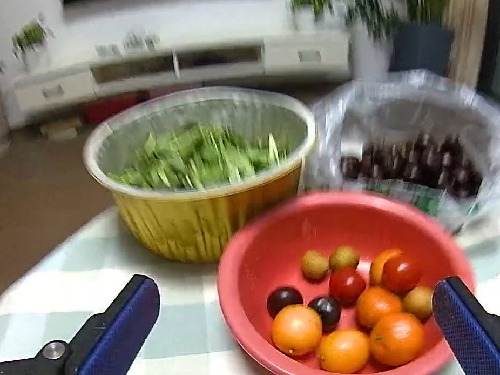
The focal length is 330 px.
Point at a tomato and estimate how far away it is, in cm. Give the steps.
Location: (402, 273)
Opposite edges: (392, 291), (409, 257)
Apparent size = sqrt((409 - 392)**2 + (291 - 257)**2) = 38 px
Real size ~ 3.0 cm
Depth = focal length * real size / apparent size = 330 * 3.0 / 38 = 26.1 cm
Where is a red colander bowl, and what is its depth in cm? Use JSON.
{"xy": [261, 258], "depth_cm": 28.0}
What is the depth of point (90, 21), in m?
1.562
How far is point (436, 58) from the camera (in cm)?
192.6
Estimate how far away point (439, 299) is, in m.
0.105
